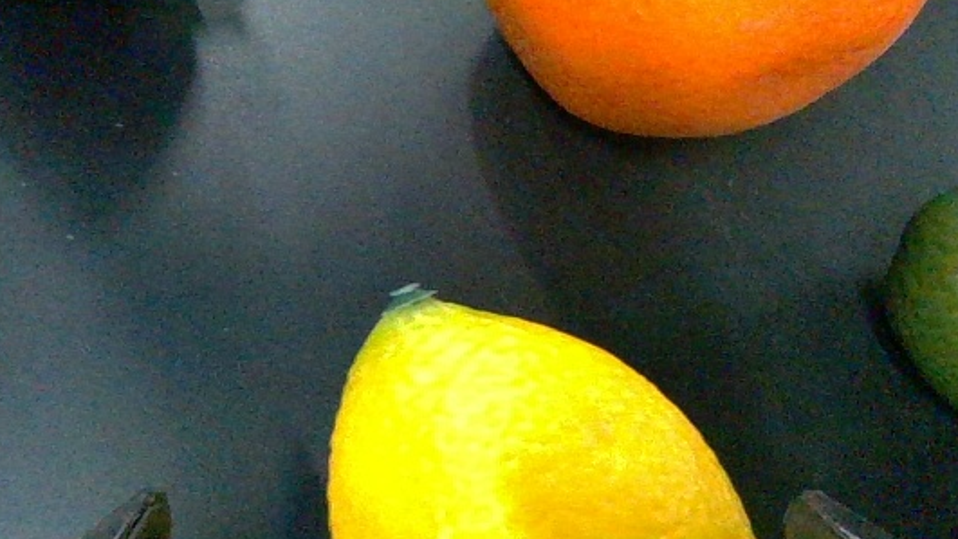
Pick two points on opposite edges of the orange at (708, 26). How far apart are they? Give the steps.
Real size ≈ 7.8 cm
Edge pixels: (498, 26), (908, 26)
Size in pixels = 908 - 498 = 410 px
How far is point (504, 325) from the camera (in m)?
0.107
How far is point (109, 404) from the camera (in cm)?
15.1
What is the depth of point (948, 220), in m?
0.155
